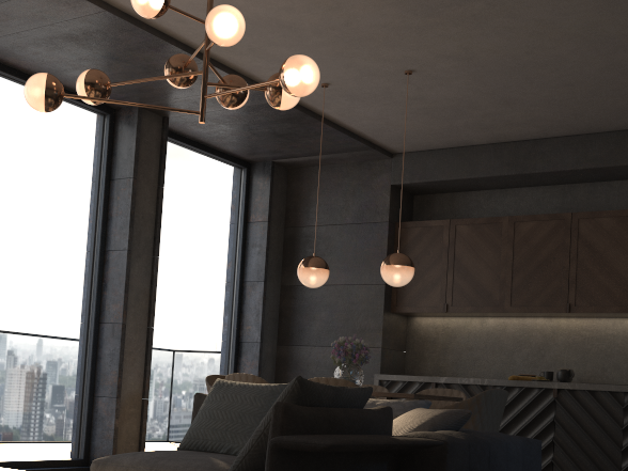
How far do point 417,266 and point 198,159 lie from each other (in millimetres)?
2286

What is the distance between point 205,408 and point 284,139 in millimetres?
4018

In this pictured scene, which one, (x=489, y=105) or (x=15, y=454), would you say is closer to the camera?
(x=15, y=454)

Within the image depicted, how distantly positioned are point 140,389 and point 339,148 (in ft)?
9.48

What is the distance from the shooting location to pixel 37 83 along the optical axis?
4.59m

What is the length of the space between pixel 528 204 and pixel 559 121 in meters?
1.16

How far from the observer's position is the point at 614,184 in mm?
8393

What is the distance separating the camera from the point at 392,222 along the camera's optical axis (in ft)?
29.7

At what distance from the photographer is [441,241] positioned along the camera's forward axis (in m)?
8.80

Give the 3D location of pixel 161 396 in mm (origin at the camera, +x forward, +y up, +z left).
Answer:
(8344, -1446, 1367)

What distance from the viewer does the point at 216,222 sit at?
9123 millimetres

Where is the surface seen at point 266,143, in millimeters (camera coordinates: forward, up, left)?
(8824, 838, 441)

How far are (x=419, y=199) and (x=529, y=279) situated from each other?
5.19 feet

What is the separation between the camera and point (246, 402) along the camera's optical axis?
496 centimetres

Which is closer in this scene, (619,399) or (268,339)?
(619,399)

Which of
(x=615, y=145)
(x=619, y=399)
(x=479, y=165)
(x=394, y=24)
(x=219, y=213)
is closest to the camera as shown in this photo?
(x=394, y=24)

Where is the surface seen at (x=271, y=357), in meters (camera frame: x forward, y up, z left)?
(9.34, -1.22, 0.42)

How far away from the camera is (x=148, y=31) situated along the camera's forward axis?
6.29 m

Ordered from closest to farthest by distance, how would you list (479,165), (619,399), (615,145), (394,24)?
(394,24) < (619,399) < (615,145) < (479,165)

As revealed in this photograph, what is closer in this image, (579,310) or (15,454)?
(15,454)

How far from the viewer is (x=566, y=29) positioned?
5989 millimetres

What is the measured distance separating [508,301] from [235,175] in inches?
117

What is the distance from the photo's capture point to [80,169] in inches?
302
